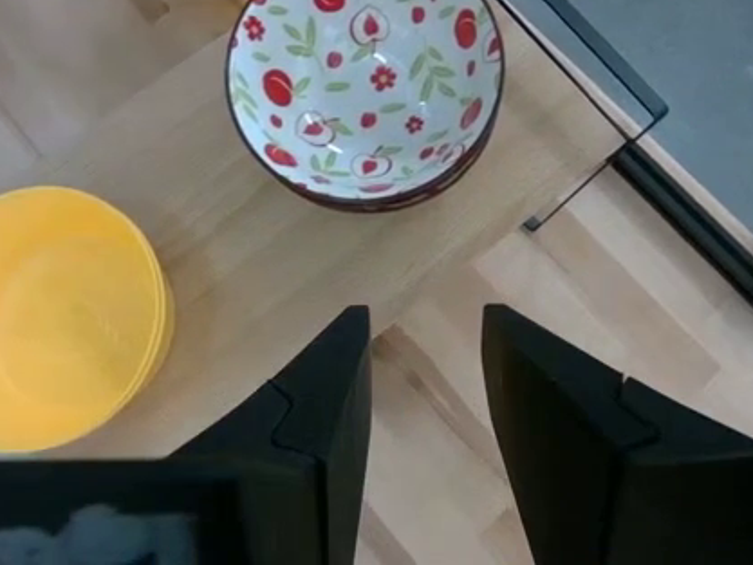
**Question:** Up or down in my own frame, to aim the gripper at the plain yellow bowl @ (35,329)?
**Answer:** down

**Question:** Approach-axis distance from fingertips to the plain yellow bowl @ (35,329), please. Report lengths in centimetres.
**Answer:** 16.4 cm

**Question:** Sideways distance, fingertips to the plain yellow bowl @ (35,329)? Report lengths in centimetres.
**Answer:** left: 18.7 cm

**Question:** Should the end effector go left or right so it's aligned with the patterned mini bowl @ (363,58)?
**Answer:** left

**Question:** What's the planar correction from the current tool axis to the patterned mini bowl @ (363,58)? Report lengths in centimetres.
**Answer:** left: 2.1 cm / up: 3.6 cm

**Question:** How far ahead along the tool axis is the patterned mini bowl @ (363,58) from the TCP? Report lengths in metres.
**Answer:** 0.214 m

